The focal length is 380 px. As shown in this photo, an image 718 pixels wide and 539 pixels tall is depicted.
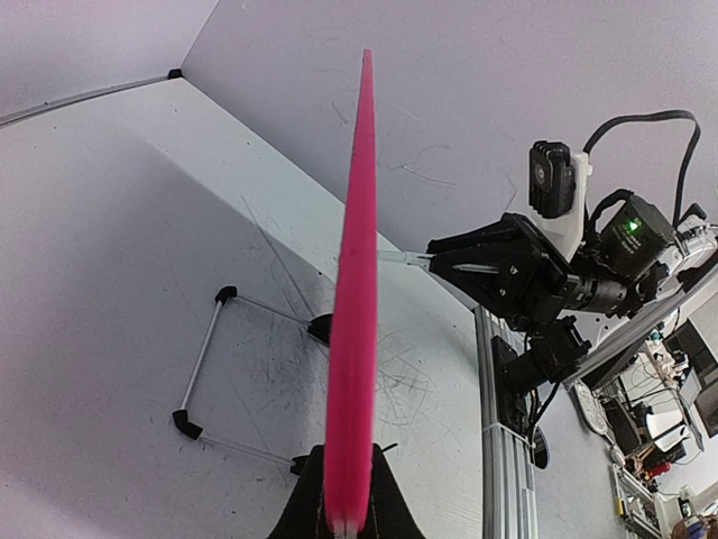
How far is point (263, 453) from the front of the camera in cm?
27.7

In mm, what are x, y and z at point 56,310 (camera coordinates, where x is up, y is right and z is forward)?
(-37, -224, 232)

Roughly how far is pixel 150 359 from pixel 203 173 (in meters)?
0.275

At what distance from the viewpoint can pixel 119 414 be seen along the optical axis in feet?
0.727

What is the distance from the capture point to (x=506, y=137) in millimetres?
572

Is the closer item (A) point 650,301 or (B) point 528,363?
(A) point 650,301

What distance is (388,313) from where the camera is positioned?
526 millimetres

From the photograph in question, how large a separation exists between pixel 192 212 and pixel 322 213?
22.8cm

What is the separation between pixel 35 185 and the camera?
0.900 ft

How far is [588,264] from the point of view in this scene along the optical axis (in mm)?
279

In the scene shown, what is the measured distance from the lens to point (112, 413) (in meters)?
0.218

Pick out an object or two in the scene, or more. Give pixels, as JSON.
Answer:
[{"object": "wire stand", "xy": [201, 356]}]

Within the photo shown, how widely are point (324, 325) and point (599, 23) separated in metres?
0.627

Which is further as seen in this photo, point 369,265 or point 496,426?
point 496,426

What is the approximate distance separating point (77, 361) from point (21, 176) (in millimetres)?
199

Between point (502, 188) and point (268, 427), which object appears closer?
point (268, 427)

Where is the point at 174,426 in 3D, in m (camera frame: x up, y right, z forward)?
(-0.121, -0.129, 0.245)

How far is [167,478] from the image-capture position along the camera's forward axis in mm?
214
